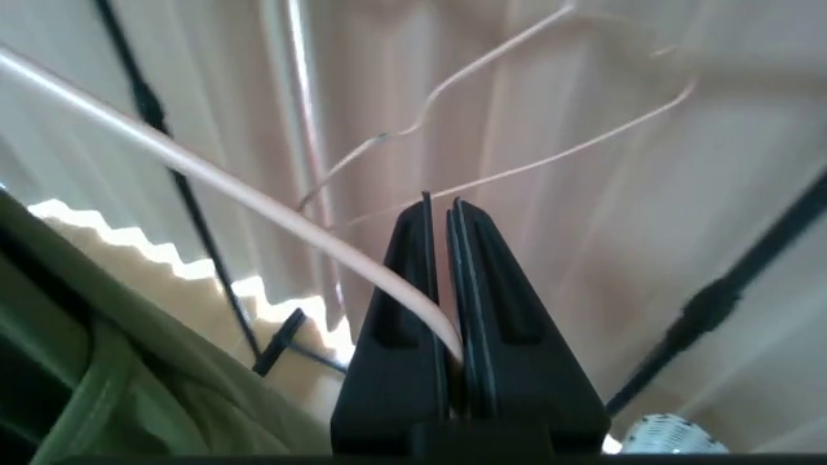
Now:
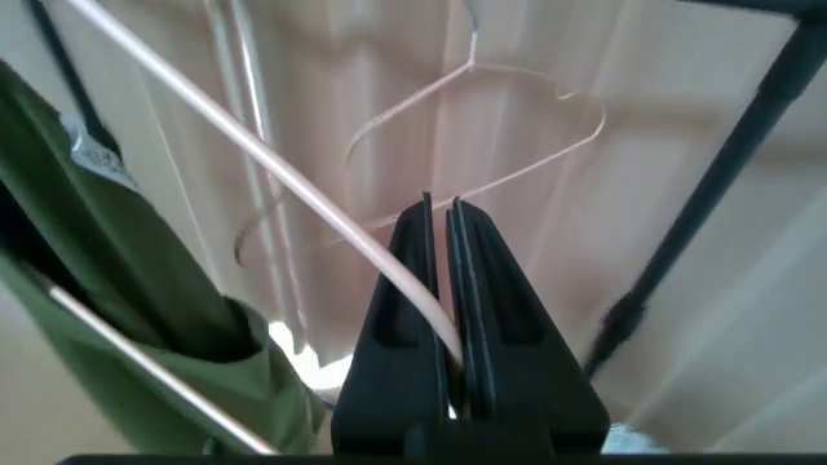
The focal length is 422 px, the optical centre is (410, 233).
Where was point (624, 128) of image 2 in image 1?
[714, 93]
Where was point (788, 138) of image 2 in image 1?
out of view
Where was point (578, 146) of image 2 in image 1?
[656, 114]
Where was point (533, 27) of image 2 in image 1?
out of view
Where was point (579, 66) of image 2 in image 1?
[670, 20]
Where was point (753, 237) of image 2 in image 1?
out of view
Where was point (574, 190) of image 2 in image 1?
[646, 164]
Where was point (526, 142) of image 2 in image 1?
[597, 109]
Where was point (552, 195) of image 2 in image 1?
[620, 169]
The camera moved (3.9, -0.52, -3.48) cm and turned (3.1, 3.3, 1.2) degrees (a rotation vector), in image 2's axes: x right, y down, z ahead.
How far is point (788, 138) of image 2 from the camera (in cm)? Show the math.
Match in image 1: out of view, so can't triangulate
Depth ≈ 49.0 cm
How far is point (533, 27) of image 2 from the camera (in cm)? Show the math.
Match in image 1: out of view, so can't triangulate
Depth ≈ 46.3 cm
